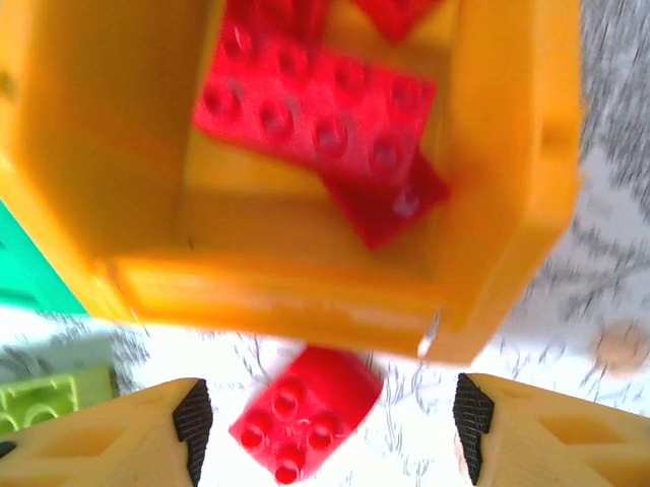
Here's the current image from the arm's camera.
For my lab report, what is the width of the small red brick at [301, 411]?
about 3.1 cm
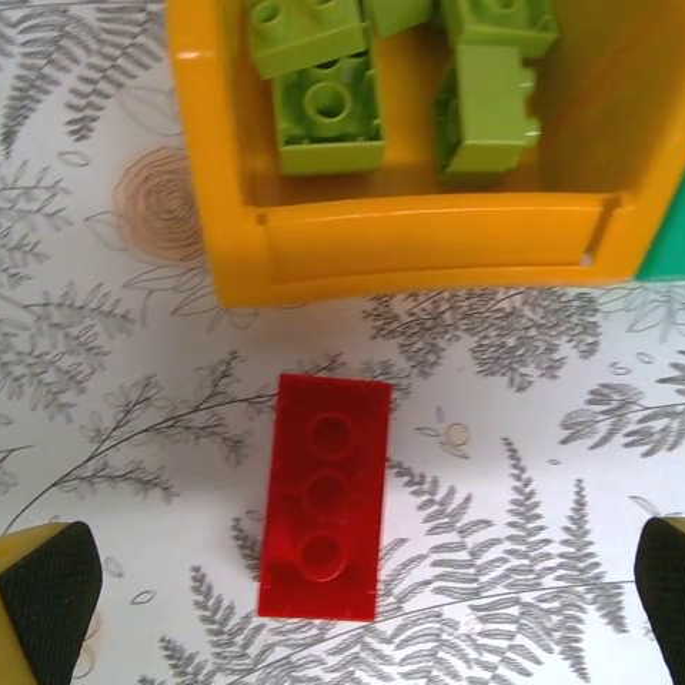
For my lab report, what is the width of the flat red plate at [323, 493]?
about 3.1 cm
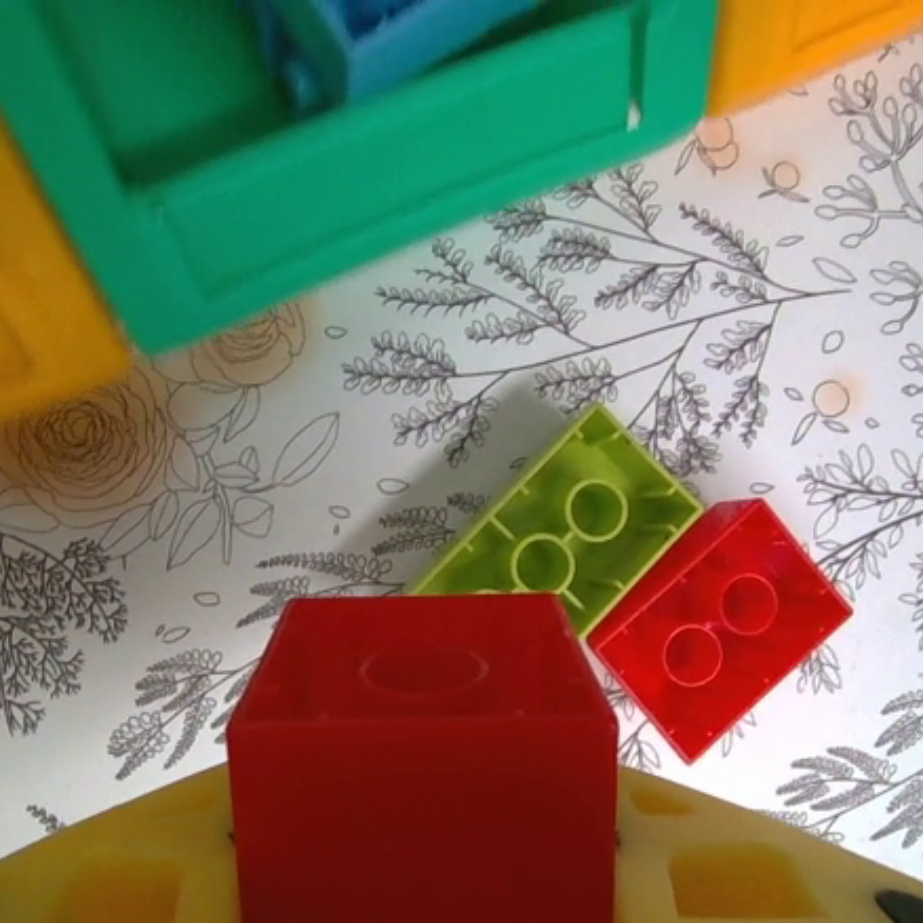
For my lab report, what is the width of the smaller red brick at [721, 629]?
about 4.7 cm
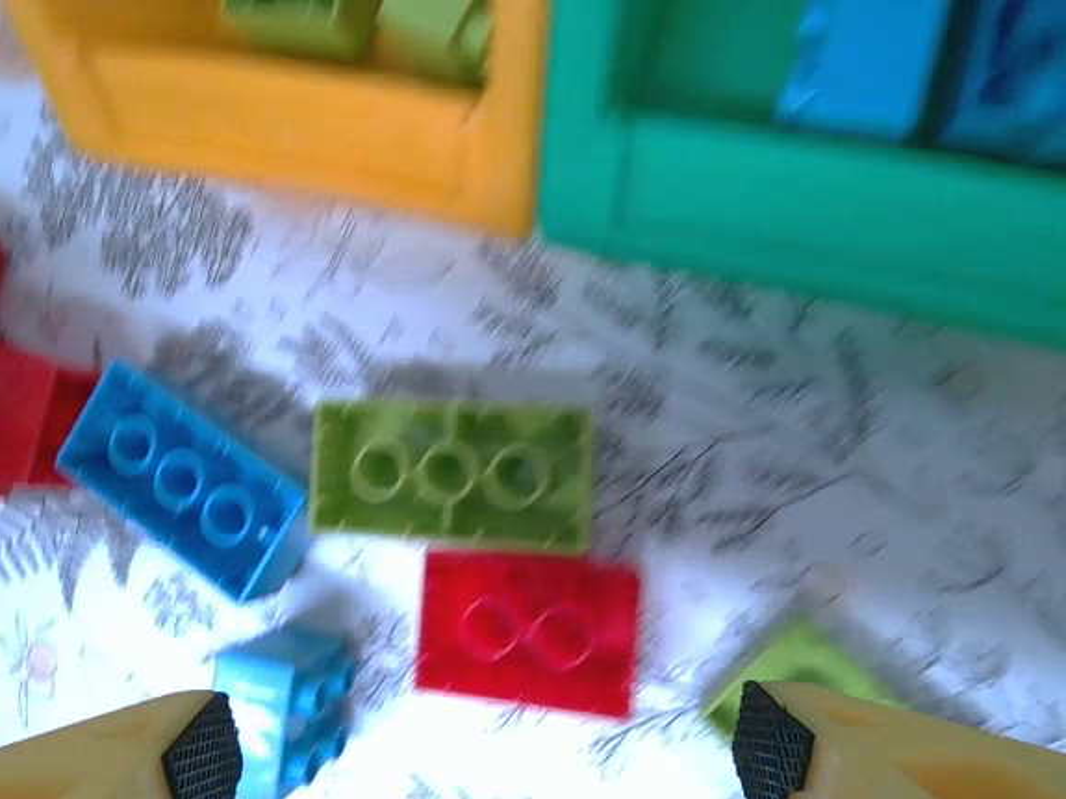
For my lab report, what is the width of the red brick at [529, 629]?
about 3.2 cm
